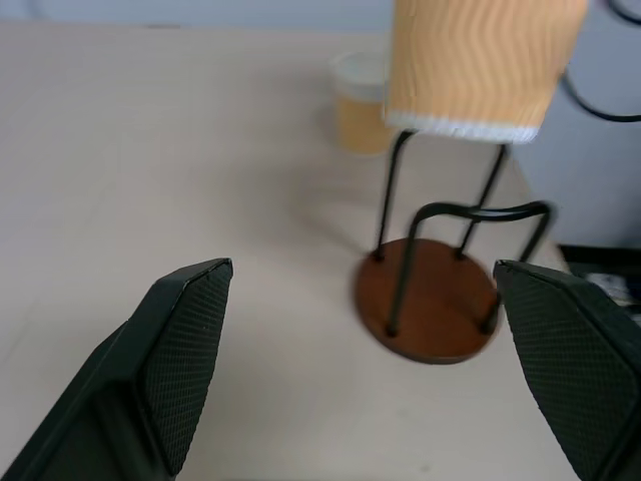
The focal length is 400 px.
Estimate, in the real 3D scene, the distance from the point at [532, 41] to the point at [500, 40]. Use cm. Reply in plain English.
A string stretched from the point at [532, 41] to the point at [500, 40] would measure 1.1 cm.
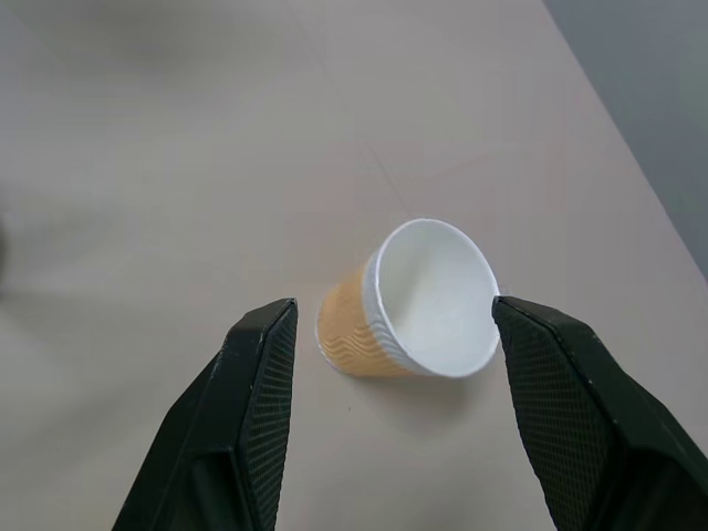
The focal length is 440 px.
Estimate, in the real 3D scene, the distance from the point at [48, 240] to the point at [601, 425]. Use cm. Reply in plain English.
A string stretched from the point at [48, 240] to the point at [601, 425] would measure 22.9 cm.
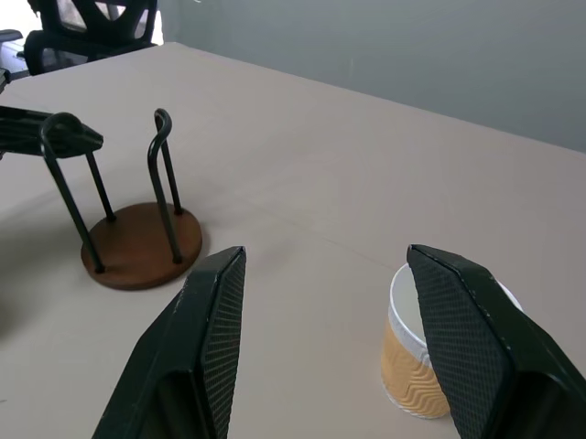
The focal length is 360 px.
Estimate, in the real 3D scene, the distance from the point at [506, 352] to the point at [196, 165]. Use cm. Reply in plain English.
A string stretched from the point at [506, 352] to the point at [196, 165] would measure 43.0 cm.
